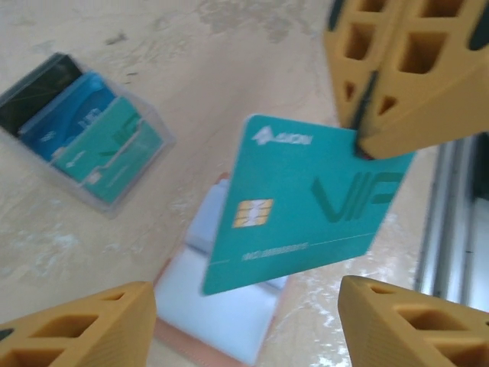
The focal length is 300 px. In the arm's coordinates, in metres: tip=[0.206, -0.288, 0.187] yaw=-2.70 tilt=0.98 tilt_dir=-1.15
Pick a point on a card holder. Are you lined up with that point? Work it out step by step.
Card holder: pixel (221, 313)
Where the gripper would land if lowered vertically: (244, 290)
Gap right in the image ≈ -0.011 m
Gap up in the image ≈ 0.011 m, ignoring height (the point only appears below the landing spot because of the viewpoint)
Image right, in the arm's axes = (cos(yaw), sin(yaw)) = (cos(-2.70), sin(-2.70)) = (-0.904, -0.427)
Image up, in the arm's axes = (-sin(yaw), cos(yaw)) = (0.427, -0.904)
Move = gap right × image right + gap up × image up = -0.011 × (-0.904, -0.427) + 0.011 × (0.427, -0.904) = (0.015, -0.005) m
Target = tip + move = (0.206, -0.288) + (0.015, -0.005) = (0.221, -0.293) m
Length of the move = √(0.015² + (-0.005)²) = 0.016 m
Lined up (within 0.02 m)? 0.016 < 0.02, so yes
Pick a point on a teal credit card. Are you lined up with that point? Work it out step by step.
Teal credit card: pixel (306, 209)
Where the gripper would land if lowered vertically: (244, 290)
Gap right in the image ≈ 0.018 m
Gap up in the image ≈ 0.021 m
Image right, in the arm's axes = (cos(yaw), sin(yaw)) = (cos(-2.70), sin(-2.70)) = (-0.904, -0.427)
Image up, in the arm's axes = (-sin(yaw), cos(yaw)) = (0.427, -0.904)
Move = gap right × image right + gap up × image up = 0.018 × (-0.904, -0.427) + 0.021 × (0.427, -0.904) = (-0.007, -0.027) m
Target = tip + move = (0.206, -0.288) + (-0.007, -0.027) = (0.199, -0.315) m
Length of the move = √((-0.007)² + (-0.027)²) = 0.028 m
Lined up (within 0.02 m)? 0.028 ≥ 0.02, so no
